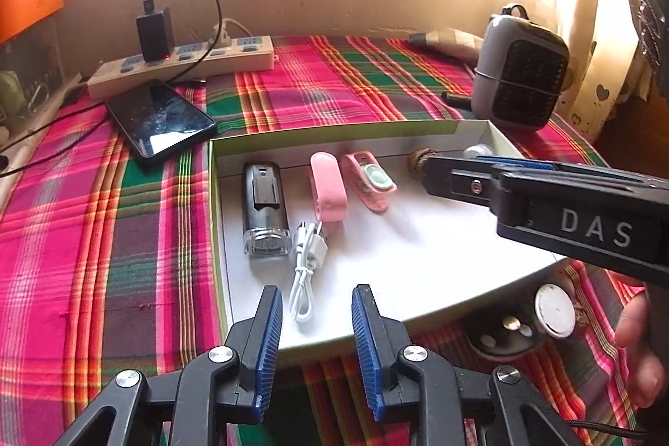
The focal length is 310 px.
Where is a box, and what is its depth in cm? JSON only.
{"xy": [432, 260], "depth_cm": 18.7}
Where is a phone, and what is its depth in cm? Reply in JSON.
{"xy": [159, 125], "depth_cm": 25.5}
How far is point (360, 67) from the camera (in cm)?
38.4
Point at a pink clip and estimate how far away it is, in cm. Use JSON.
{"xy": [362, 173], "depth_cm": 20.7}
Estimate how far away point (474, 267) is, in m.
0.18
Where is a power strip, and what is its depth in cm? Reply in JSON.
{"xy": [246, 54], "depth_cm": 33.6}
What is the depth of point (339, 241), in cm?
19.3
